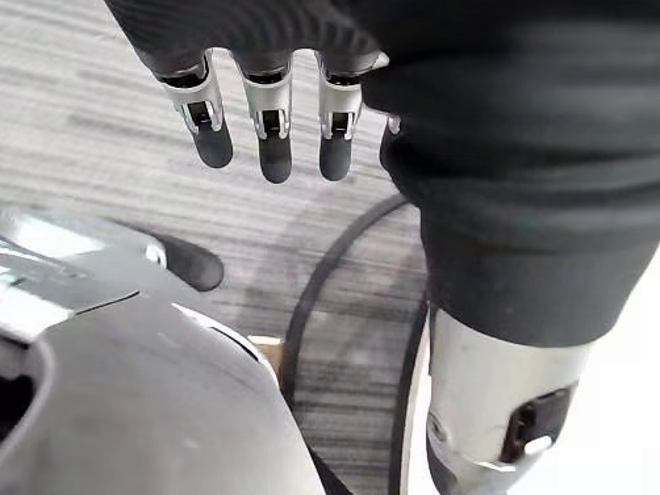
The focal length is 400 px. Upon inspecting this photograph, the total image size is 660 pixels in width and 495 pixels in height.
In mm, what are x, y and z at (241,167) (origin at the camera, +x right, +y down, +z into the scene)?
(-136, -122, 610)

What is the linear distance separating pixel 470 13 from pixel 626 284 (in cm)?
4.8

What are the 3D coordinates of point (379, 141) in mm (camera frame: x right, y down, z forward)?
(82, -177, 681)

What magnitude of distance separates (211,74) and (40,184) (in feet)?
1.74

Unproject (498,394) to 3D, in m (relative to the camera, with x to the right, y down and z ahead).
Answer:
(0.033, 0.029, 0.079)

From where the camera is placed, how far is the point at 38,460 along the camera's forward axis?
68 mm

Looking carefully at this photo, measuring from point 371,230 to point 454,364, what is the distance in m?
0.57

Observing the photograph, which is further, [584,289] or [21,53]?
[21,53]

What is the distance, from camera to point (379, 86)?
6.8cm

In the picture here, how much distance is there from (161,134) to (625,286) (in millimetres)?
622

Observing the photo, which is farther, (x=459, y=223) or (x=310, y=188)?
(x=310, y=188)

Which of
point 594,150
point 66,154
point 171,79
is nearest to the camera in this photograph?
point 594,150

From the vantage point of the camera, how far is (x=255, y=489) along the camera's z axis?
0.10 m

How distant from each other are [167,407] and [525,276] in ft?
0.31

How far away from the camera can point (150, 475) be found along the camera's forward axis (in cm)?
8.1

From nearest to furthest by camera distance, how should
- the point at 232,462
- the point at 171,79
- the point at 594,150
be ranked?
1. the point at 594,150
2. the point at 232,462
3. the point at 171,79

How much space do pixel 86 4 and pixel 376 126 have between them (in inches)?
18.37

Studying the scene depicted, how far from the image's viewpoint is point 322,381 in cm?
58.9

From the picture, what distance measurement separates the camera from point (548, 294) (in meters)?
0.07

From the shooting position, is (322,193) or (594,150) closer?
(594,150)

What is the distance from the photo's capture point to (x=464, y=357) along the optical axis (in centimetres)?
7.9

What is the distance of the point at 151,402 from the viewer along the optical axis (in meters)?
0.10

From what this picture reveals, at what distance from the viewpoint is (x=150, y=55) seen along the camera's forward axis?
10.7 cm
